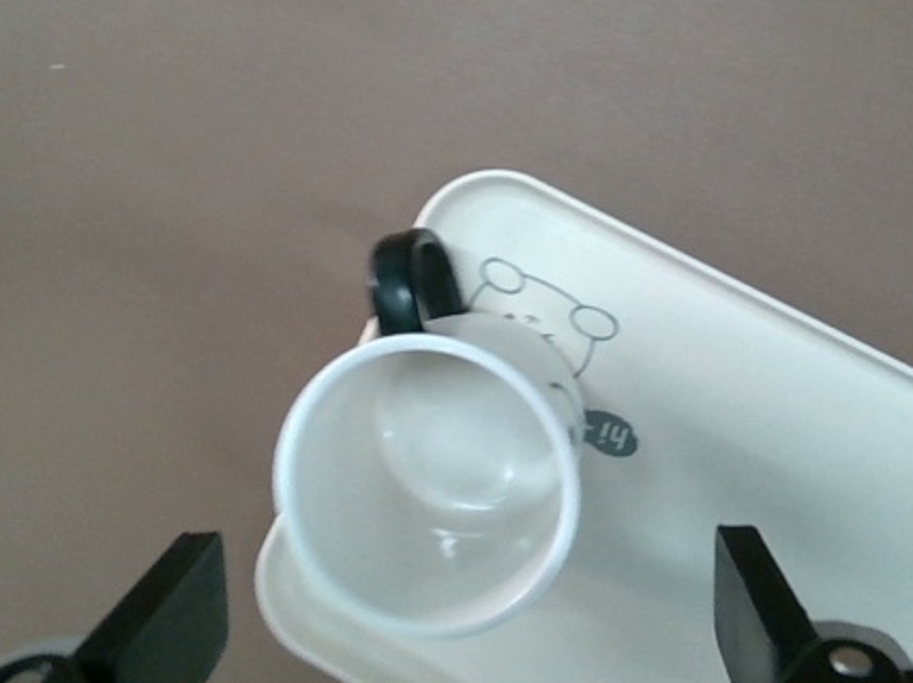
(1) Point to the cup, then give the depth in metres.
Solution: (431, 484), 0.344 m
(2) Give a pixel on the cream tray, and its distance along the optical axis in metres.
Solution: (864, 450), 0.322 m
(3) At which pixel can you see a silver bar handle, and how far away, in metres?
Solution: I can't answer that: there isn't a silver bar handle in the photo.
